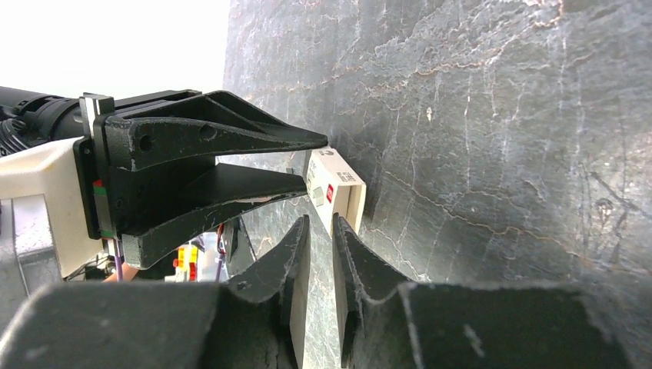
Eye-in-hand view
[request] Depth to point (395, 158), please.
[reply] approximately 160 mm
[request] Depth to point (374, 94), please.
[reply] approximately 178 mm
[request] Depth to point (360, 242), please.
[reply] approximately 109 mm
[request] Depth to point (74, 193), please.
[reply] approximately 144 mm
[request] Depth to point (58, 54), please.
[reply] approximately 644 mm
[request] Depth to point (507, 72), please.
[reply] approximately 108 mm
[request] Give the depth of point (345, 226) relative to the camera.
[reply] approximately 128 mm
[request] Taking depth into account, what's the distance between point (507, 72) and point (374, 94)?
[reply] approximately 78 mm
